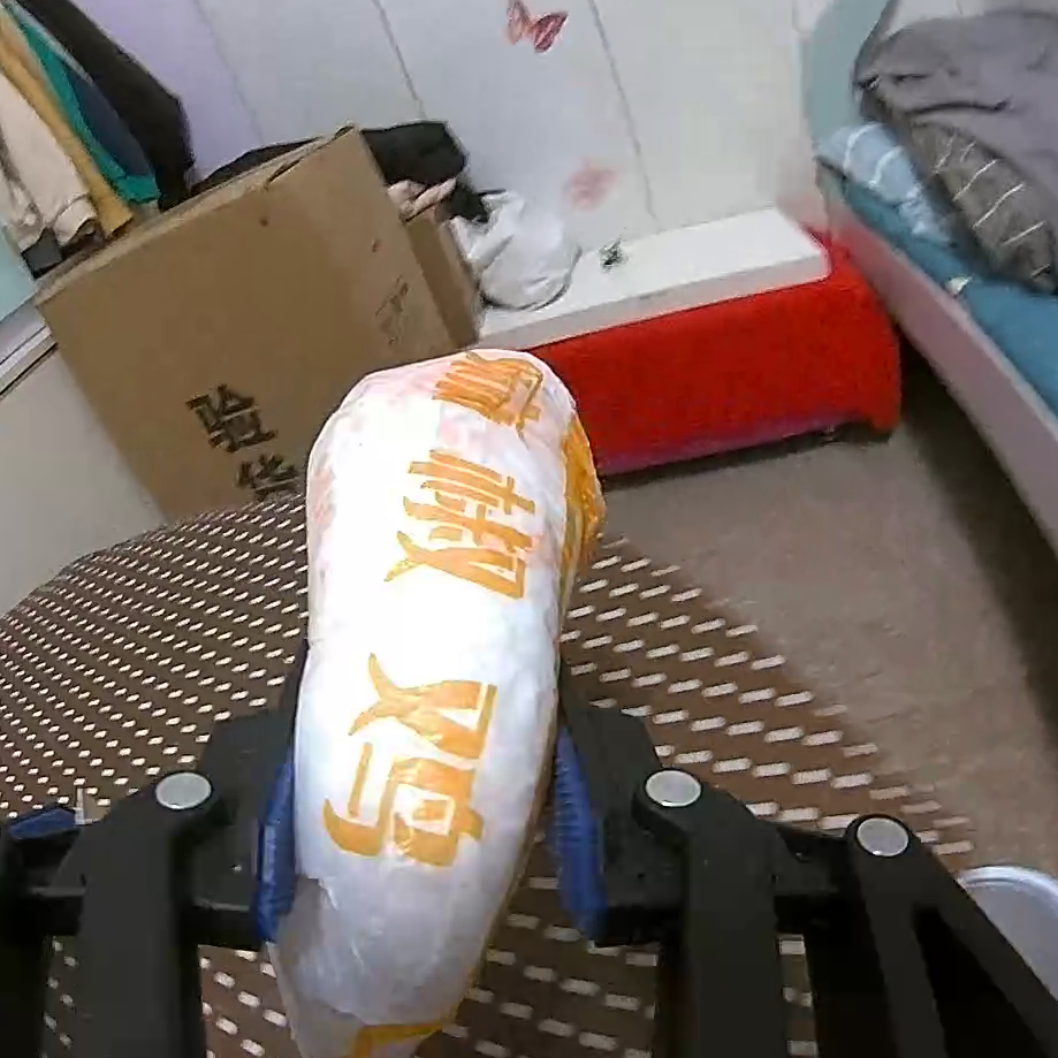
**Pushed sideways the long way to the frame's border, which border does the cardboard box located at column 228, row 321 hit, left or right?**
right

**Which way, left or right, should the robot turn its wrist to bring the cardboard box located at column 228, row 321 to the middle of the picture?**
left

